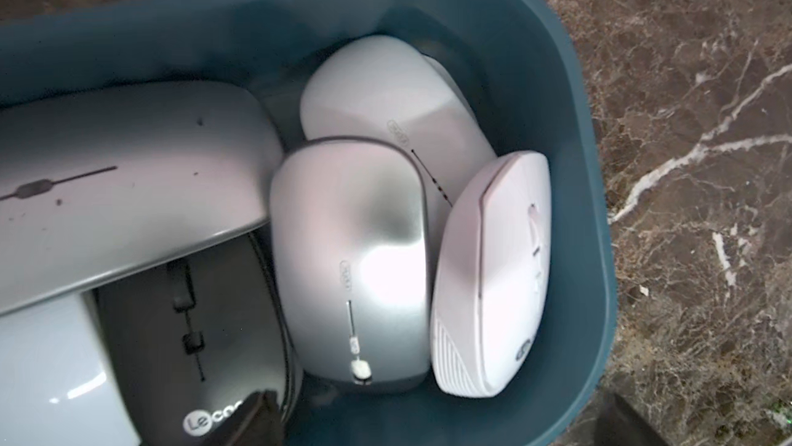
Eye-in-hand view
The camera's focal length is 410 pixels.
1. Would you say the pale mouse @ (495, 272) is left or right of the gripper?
Horizontally, the pale mouse @ (495, 272) is offset from the gripper to the right.
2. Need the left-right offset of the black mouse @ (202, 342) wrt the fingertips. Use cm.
The TCP must translate sideways to align with the black mouse @ (202, 342), by 8.3 cm to the left.
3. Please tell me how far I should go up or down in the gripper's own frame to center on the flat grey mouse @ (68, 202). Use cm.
The TCP, moving up or down in the tool frame to center on the flat grey mouse @ (68, 202), needs to go 2.6 cm up.
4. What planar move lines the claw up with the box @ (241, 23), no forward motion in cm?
The end effector points straight at the box @ (241, 23) after shifting 5.6 cm to the left and 7.2 cm up.
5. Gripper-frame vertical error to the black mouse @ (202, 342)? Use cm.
For the arm to point straight at the black mouse @ (202, 342), its up/down shift in the tool frame is 2.8 cm down.
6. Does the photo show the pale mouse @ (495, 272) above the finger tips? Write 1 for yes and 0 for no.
1.
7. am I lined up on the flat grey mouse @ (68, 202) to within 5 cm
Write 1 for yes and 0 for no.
0
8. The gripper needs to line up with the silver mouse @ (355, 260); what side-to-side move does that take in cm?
The arm's lateral step to align the jaws with the silver mouse @ (355, 260) is 2.8 cm to the left.
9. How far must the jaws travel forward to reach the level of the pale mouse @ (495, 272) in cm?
The pale mouse @ (495, 272) lies ahead of the gripper tips, along the gripper axis, by 4.9 cm.
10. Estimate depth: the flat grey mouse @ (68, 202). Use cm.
Measured from the camera, the flat grey mouse @ (68, 202) is 12.6 cm away.
